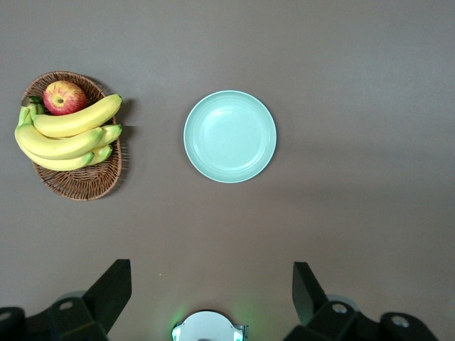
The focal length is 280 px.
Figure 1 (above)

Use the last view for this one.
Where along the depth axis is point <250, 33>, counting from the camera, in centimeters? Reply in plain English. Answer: Somewhere near 56.3 cm.
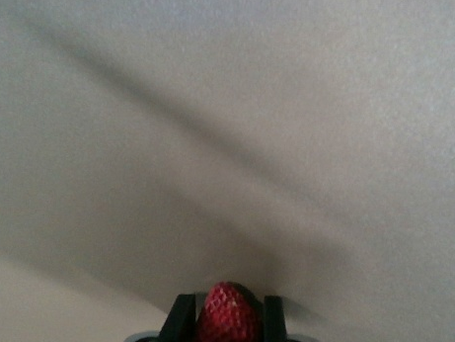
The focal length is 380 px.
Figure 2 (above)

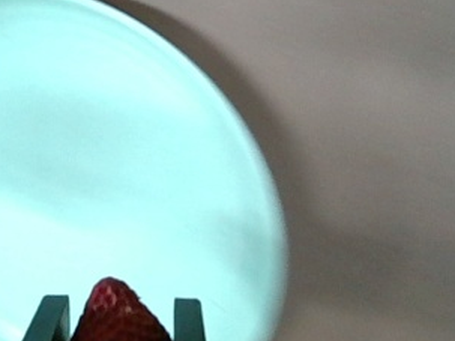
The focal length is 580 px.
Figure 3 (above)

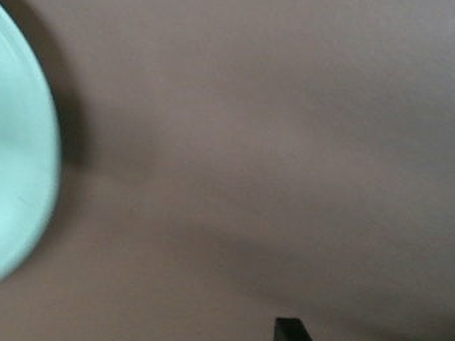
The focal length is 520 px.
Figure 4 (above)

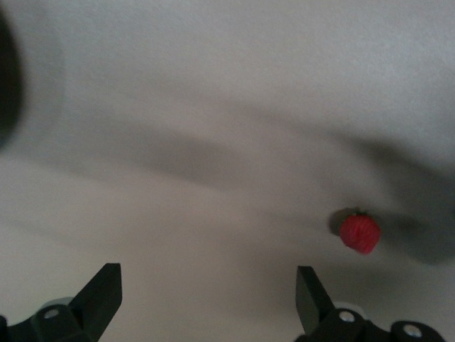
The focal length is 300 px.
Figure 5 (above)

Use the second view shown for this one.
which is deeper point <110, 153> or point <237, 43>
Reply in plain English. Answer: Farther: point <110, 153>
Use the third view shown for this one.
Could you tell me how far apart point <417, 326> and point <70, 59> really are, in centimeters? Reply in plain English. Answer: About 17.4 cm.
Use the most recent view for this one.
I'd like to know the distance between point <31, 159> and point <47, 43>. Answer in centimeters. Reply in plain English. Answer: Just about 10.7 cm.
